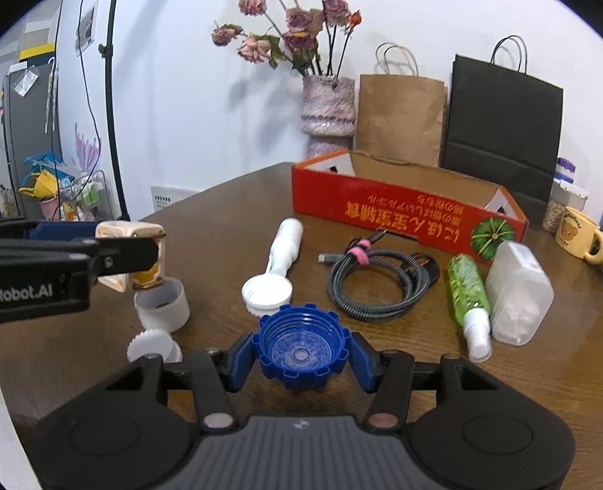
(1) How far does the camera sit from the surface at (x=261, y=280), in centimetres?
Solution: About 24.0 centimetres
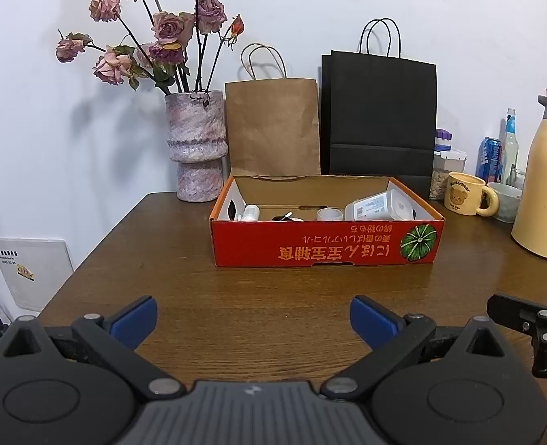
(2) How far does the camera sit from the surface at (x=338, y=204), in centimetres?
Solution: About 61.3 centimetres
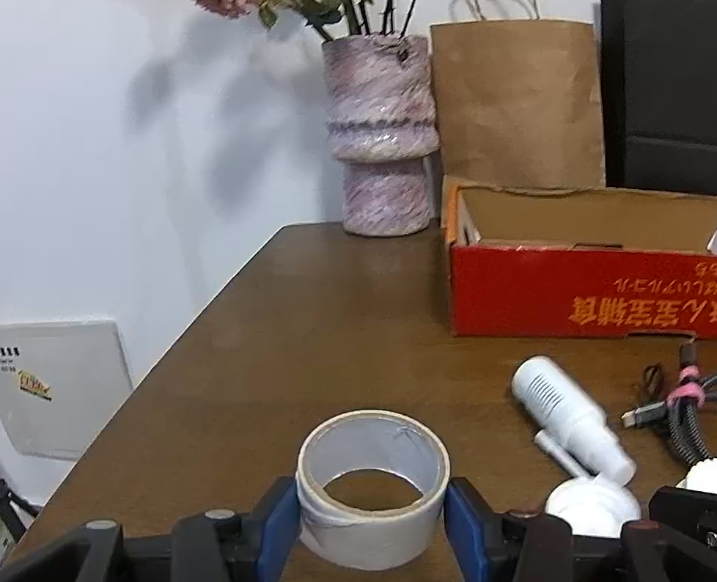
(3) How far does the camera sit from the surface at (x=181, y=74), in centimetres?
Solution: About 72.7 centimetres
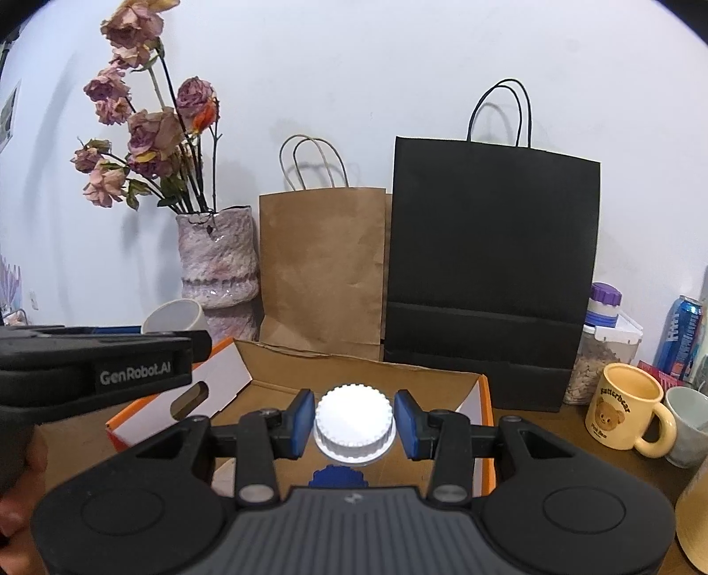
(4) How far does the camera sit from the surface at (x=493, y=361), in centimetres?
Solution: About 38.6 centimetres
